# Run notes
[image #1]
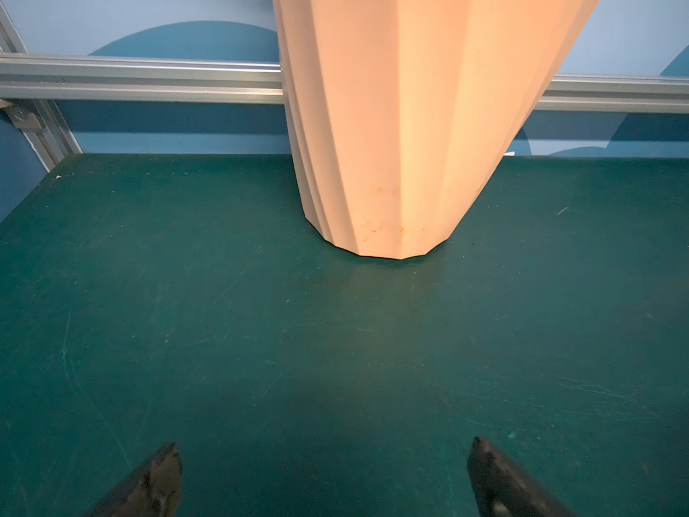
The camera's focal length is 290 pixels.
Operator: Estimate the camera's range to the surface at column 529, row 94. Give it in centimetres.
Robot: 16.8 cm
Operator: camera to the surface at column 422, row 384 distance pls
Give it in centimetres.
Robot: 17.7 cm
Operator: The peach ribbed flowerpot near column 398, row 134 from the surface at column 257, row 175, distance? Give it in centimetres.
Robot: 20.0 cm
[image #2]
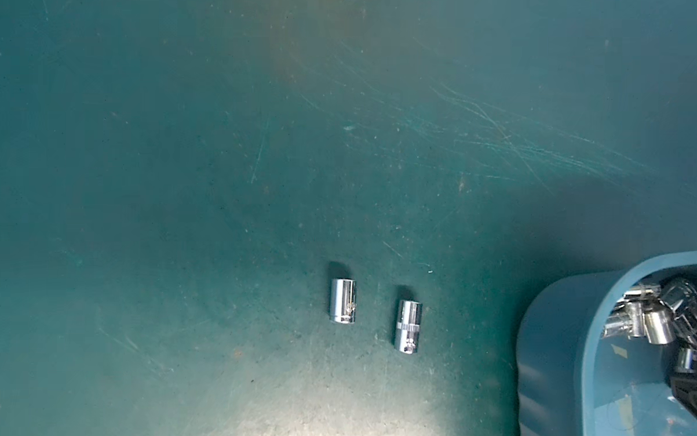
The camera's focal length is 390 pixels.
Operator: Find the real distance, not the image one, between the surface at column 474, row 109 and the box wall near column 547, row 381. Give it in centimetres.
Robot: 13.8 cm
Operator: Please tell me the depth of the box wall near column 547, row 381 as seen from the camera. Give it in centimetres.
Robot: 18.7 cm
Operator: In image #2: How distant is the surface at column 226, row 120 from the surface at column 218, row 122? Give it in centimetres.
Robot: 0.4 cm
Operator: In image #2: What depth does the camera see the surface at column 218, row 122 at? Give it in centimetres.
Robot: 19.7 cm
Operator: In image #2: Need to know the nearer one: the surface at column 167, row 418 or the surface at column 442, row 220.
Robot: The surface at column 167, row 418
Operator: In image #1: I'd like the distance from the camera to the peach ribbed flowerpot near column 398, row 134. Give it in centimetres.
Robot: 16.2 cm
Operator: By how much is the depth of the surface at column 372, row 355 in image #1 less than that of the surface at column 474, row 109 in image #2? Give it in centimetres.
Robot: 3.8 cm
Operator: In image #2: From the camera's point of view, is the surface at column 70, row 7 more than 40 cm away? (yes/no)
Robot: No
